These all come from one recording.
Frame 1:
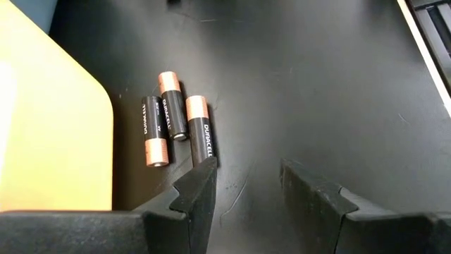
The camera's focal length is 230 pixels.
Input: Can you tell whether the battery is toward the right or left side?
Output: Left.
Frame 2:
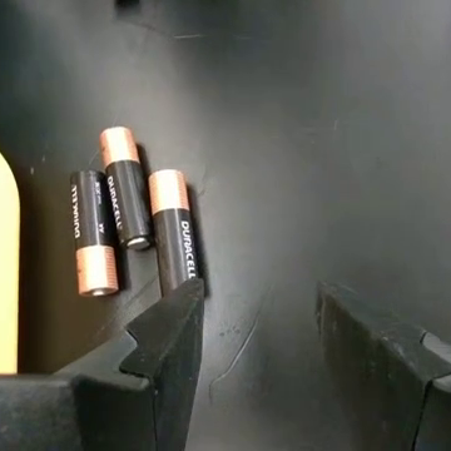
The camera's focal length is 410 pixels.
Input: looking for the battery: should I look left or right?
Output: Left.
